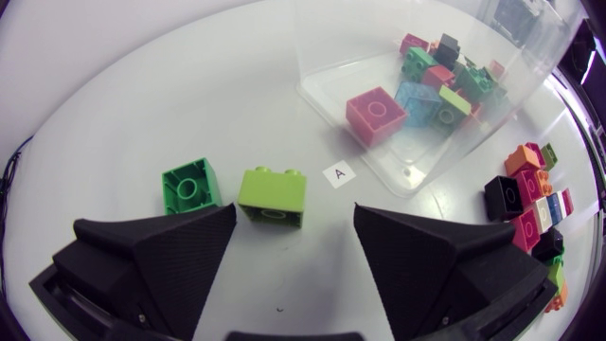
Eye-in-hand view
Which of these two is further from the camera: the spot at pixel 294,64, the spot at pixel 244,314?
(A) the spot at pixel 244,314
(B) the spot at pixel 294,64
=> B
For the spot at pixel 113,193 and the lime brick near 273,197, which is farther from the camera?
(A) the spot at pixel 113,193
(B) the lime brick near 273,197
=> A
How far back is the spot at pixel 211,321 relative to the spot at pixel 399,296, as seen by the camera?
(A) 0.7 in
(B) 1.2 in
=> B
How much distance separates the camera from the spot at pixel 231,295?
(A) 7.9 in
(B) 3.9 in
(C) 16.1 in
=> B
